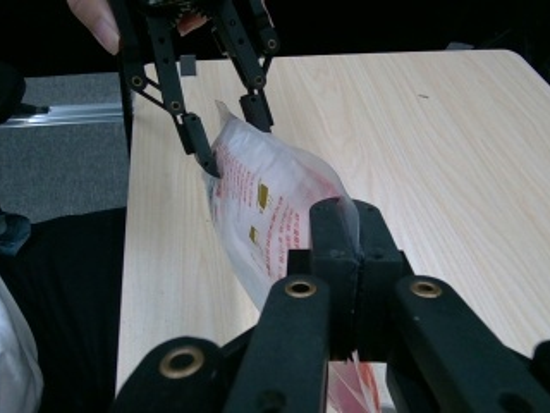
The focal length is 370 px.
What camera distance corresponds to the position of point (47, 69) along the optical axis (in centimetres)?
138.2

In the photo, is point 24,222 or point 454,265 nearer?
point 454,265

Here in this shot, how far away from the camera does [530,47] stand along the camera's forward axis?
4.143ft

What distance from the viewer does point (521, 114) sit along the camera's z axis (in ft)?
1.593

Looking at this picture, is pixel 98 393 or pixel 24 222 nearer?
pixel 98 393

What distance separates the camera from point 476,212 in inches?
15.06

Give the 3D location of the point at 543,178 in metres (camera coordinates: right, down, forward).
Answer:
(0.321, -0.034, 0.416)

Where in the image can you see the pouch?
[263,207]

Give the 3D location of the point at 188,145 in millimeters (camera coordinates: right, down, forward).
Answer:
(-50, -36, 223)

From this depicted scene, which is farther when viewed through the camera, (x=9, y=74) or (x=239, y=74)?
(x=9, y=74)

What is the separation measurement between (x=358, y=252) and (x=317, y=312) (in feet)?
0.076

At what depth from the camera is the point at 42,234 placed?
1.413 feet

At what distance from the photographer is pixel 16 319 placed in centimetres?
35.7

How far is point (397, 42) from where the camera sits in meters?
1.376

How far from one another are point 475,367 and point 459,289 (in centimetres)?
31.8

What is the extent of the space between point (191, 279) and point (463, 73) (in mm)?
488

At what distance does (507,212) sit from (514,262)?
6.3cm

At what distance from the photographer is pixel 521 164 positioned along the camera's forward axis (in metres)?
0.427
